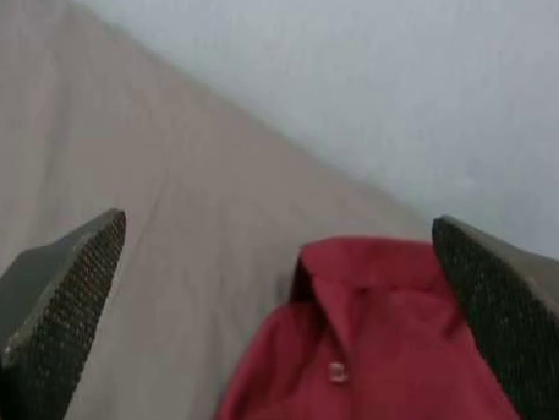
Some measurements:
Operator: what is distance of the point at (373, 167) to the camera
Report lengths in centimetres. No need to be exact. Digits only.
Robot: 59
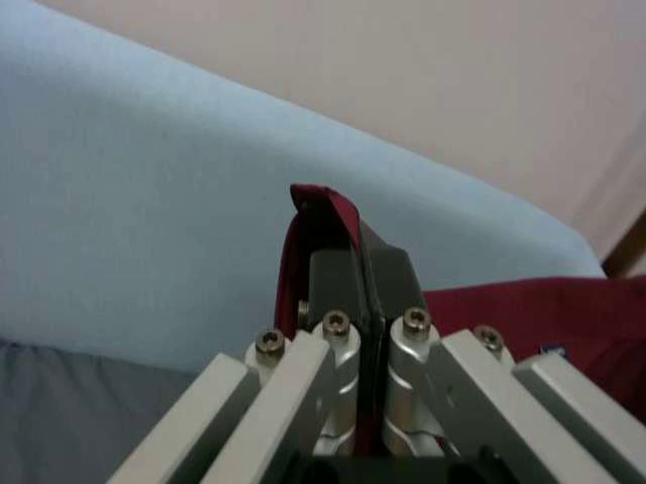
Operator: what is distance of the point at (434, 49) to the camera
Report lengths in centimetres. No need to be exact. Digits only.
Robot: 56
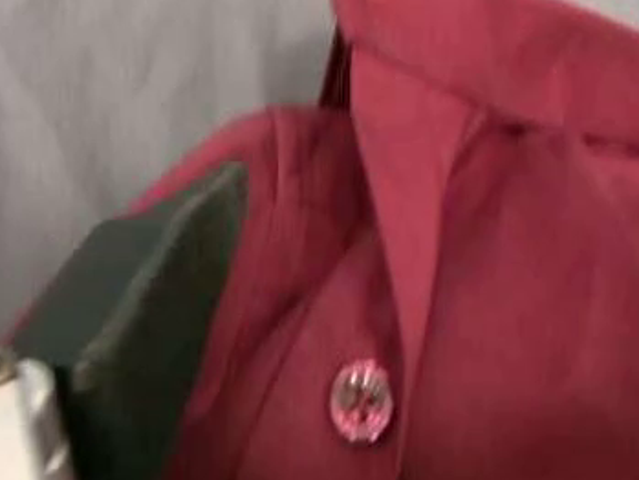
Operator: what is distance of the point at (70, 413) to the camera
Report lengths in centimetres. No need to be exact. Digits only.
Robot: 8
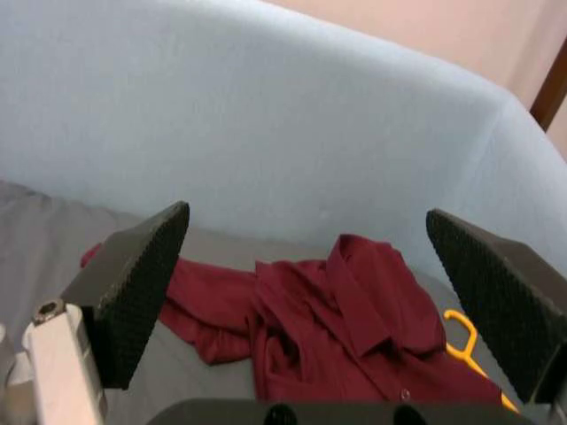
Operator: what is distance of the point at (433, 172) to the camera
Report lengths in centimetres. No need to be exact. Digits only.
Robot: 68
